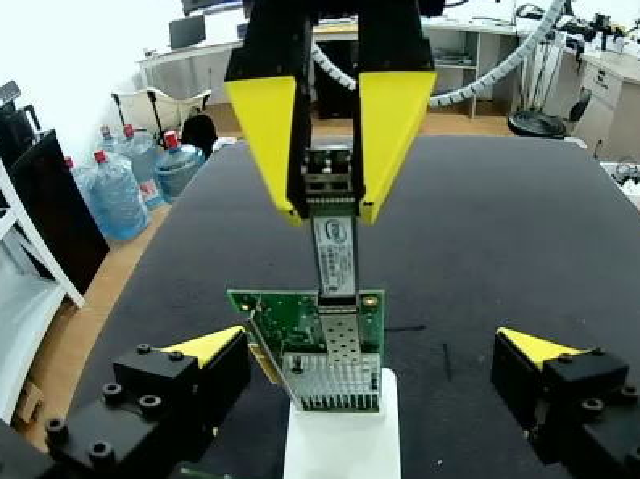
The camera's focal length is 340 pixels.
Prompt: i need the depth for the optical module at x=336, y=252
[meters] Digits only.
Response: 0.123

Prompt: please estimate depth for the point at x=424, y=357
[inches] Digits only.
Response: 10.3

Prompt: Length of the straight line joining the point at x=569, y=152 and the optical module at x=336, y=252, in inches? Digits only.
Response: 22.4

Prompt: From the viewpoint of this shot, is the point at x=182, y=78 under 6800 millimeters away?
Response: Yes.

